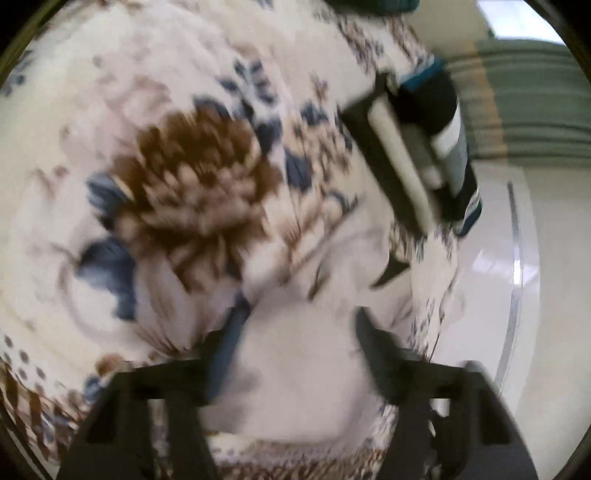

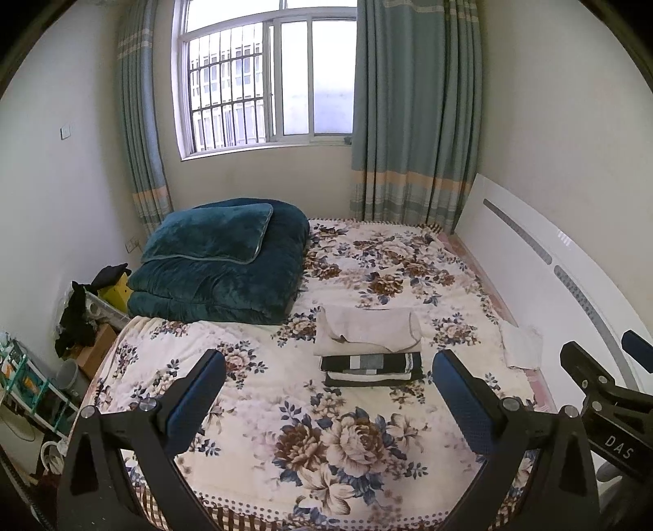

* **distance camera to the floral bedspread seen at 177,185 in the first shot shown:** 5.7 in
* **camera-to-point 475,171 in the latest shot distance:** 54.2 in
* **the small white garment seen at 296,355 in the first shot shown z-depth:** 9.1 in
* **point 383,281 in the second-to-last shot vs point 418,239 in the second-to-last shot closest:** point 383,281 in the second-to-last shot
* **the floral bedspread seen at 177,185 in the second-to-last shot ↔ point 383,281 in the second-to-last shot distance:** 12.7 in
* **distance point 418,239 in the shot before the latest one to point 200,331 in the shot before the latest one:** 17.8 in
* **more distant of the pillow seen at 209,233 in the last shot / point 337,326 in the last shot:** the pillow seen at 209,233 in the last shot
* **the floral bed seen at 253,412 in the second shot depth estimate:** 24.9 in
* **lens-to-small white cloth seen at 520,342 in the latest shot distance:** 30.2 in
